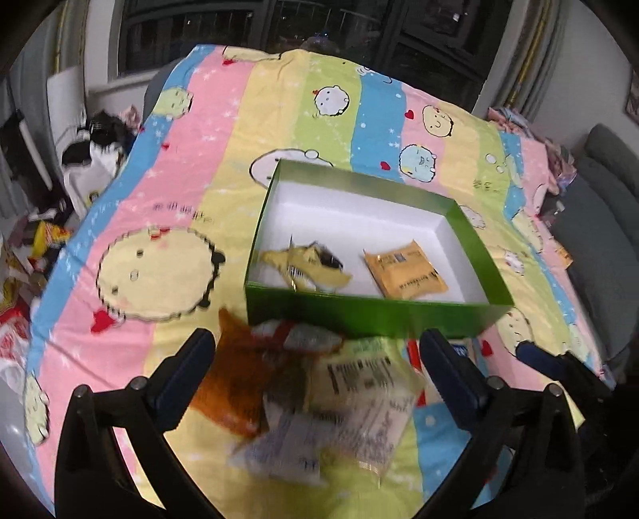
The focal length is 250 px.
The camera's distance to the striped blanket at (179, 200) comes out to 29.0 centimeters.
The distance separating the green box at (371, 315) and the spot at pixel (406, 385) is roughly 6.2 centimeters.
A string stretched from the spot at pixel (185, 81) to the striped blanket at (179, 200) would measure 29.0 centimeters.
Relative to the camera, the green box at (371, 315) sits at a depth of 18.6 centimeters.
